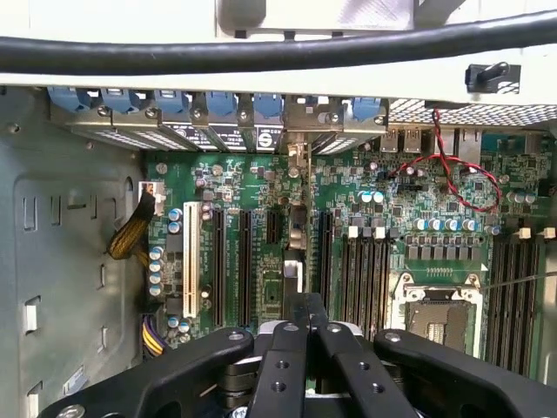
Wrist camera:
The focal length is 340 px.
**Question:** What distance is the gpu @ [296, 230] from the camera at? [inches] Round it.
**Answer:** 8 inches, roughly.

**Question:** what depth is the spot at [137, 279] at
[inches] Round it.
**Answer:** Around 10 inches.

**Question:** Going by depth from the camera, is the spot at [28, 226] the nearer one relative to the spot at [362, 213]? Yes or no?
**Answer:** Yes

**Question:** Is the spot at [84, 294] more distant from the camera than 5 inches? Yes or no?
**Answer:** Yes

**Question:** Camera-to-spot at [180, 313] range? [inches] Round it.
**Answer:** About 10 inches from the camera.

